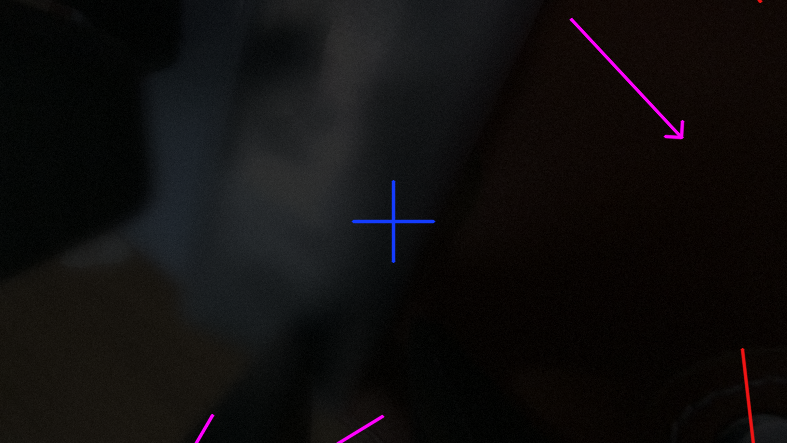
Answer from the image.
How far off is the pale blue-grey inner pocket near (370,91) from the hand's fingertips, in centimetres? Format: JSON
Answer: {"result_cm": 4.8}
